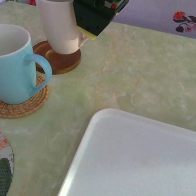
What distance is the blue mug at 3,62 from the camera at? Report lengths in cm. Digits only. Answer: 24.1
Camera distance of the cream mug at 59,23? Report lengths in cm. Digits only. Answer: 30.0
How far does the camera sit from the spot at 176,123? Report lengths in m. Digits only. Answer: 0.320
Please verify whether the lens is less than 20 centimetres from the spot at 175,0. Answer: Nope
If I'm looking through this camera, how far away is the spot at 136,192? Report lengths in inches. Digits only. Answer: 9.6
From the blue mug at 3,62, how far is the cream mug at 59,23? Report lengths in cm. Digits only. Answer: 11.0
